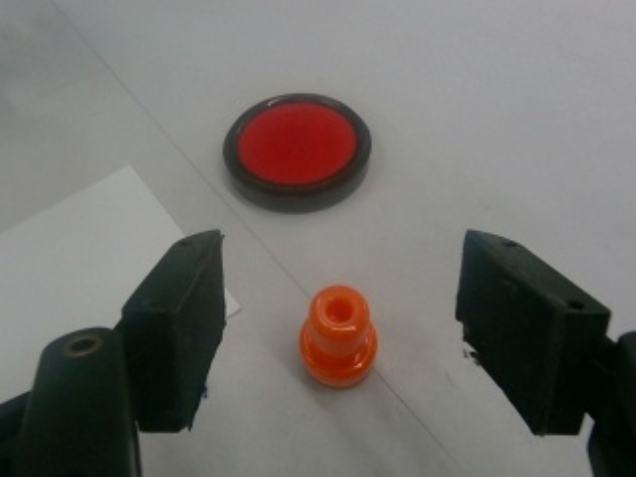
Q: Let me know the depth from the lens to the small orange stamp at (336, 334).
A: About 0.124 m
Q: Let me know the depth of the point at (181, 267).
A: About 0.082 m
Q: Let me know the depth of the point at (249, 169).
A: About 0.192 m
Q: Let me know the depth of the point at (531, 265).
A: About 0.082 m
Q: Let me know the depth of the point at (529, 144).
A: About 0.213 m
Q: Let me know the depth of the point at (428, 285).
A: About 0.171 m
